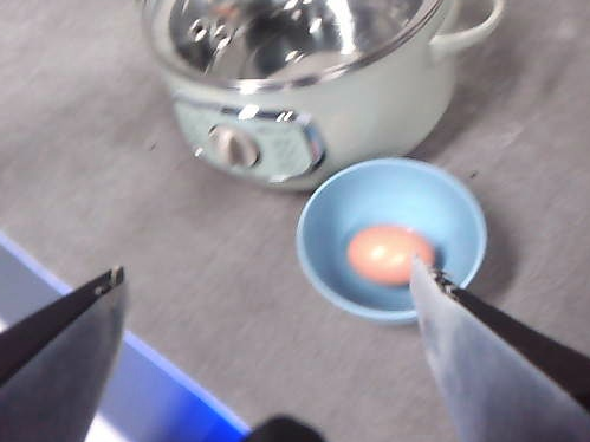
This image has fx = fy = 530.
- Left or right of the gripper: the bowl at pixel [404, 192]? Return JSON.
- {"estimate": "right"}
- Left or right of the gripper: the knob at pixel [234, 147]? Return JSON.
- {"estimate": "left"}
- Left or right of the gripper: the egg at pixel [381, 251]? Return JSON.
- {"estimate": "right"}
- Along the line the hand is pointing, how far ahead of the fingertips does the knob at pixel [234, 147] lie? (Unit: millimetres) Return JSON.
- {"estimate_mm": 244}
- Along the approach axis only, how far from the fingertips to the bowl at pixel [404, 192]? (Unit: millimetres) Return JSON.
- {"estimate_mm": 249}
- Give me the depth of the egg at pixel [381, 251]. (Unit: millimetres) Return JSON.
- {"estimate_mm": 366}
